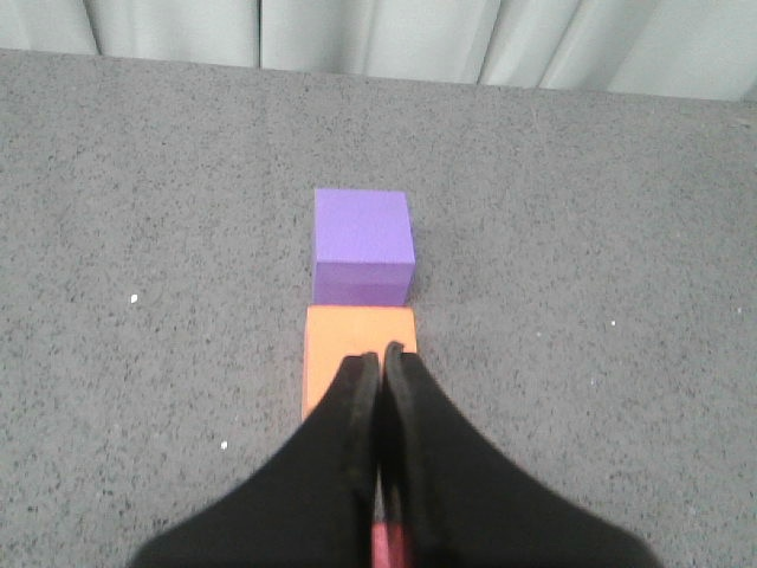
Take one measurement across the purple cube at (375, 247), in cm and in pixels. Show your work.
True span ≈ 6.1 cm
Edge pixels: (313, 246), (413, 248)
Span in pixels = sqrt((413 - 313)^2 + (248 - 246)^2) = 100 px
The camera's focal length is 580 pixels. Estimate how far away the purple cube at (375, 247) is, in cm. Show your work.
Depth = focal length * true span / span in pixels = 580 * 6.1 / 100 = 35.4 cm
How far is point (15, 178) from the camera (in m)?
0.43
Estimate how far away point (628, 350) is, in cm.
40.5
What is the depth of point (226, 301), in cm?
38.7
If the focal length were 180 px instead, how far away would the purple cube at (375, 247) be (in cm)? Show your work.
Depth = focal length * true span / span in pixels = 180 * 6.1 / 100 = 11.0 cm
